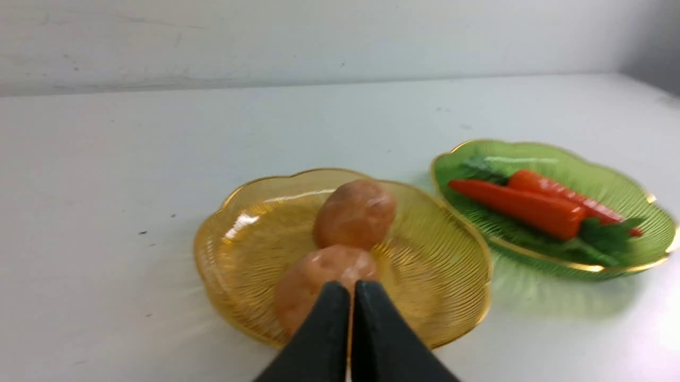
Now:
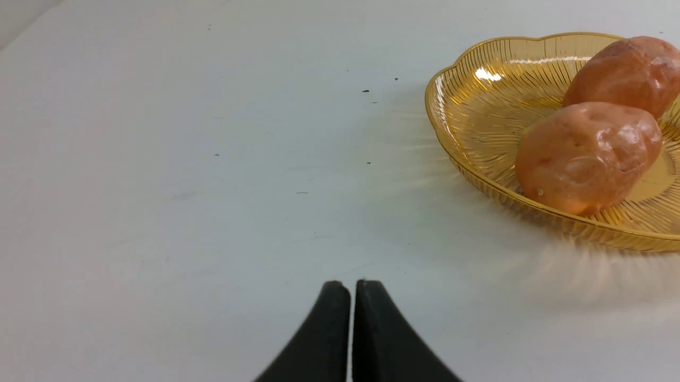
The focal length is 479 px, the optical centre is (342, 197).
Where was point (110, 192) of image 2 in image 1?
out of view
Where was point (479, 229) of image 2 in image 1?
[250, 367]
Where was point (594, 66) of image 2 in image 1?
[328, 208]
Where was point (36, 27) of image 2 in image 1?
out of view
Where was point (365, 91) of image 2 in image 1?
[143, 233]
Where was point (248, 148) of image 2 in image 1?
[15, 320]
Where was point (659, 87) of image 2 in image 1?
[374, 222]
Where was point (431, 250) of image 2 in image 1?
out of view
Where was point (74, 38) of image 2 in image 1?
out of view
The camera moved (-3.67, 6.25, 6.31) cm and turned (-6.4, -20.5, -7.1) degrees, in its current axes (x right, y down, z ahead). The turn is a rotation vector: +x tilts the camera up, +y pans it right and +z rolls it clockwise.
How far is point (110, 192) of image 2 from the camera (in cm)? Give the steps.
Match in image 1: out of view, so can't triangulate
Estimated depth ≈ 32.6 cm
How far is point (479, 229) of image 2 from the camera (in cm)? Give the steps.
Match in image 1: (250, 367)
Lens distortion: small
With the camera's turn undone = (250, 367) rotated by (6.4, 20.5, 7.1) degrees = (407, 305)
Parallax in y = 305 − 229 = 76 px
Pixels from centre = 305 − 197 = 108 px
Depth = (focal length × move down − pixels from centre × move ahead) ÷ parallax = (479 × 6.25 − 108 × 6.31) ÷ 76 = (2993.75 − 681.48) ÷ 76 = 2312.27 ÷ 76 = 30.4 cm
